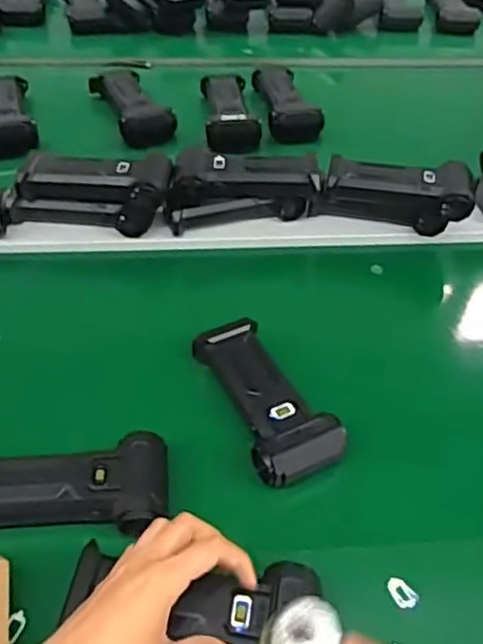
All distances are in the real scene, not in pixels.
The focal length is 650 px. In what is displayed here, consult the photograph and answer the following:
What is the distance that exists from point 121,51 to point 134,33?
4.2cm

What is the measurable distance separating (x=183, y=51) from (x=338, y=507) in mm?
855

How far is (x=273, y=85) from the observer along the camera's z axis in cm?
92.9

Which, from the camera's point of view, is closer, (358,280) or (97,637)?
(97,637)

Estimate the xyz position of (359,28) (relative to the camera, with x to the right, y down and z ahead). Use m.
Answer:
(0.218, -0.544, 1.176)

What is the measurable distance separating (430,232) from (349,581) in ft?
1.329

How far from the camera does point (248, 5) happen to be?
1.093 m

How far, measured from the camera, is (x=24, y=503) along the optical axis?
0.471 meters

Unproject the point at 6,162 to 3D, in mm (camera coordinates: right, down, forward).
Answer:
(-297, -202, 812)

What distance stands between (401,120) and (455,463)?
2.542 ft

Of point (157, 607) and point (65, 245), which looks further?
point (65, 245)

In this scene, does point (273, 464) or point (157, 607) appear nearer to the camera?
point (157, 607)

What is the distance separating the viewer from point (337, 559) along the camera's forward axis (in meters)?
0.457

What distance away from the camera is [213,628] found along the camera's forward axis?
1.302 ft

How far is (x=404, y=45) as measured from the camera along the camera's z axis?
3.802ft

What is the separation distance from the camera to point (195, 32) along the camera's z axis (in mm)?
1129

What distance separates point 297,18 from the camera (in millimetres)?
1108

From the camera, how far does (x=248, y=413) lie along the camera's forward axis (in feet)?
1.756

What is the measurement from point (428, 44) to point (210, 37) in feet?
1.293

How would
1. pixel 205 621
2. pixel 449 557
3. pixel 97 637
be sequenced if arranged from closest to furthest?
pixel 97 637, pixel 205 621, pixel 449 557

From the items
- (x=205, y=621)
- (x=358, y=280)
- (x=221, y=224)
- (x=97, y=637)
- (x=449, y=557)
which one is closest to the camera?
(x=97, y=637)

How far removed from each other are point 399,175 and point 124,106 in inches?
15.61

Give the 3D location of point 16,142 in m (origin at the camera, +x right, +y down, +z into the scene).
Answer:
(-0.288, -0.231, 0.822)
